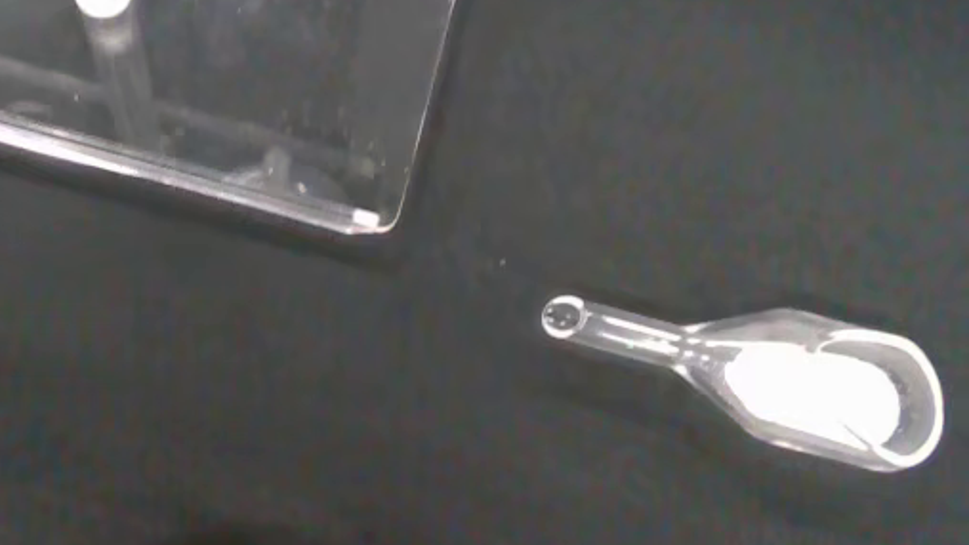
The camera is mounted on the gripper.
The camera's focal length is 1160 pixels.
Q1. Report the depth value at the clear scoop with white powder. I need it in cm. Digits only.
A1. 31.9

